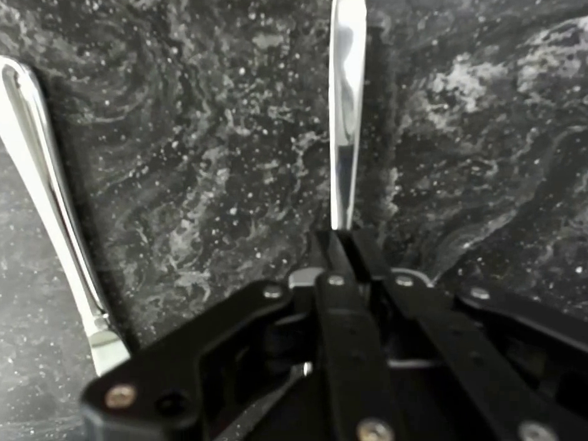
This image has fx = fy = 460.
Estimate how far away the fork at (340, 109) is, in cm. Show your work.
Real size: about 1.2 cm
Edges: (329, 109), (361, 111)
Apparent size = sqrt((361 - 329)^2 + (111 - 109)^2) = 32 px
Distance = focal length * real size / apparent size = 460 * 1.2 / 32 = 17.2 cm
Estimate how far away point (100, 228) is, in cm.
18.5
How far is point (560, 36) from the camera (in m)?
0.159
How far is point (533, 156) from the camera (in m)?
0.165
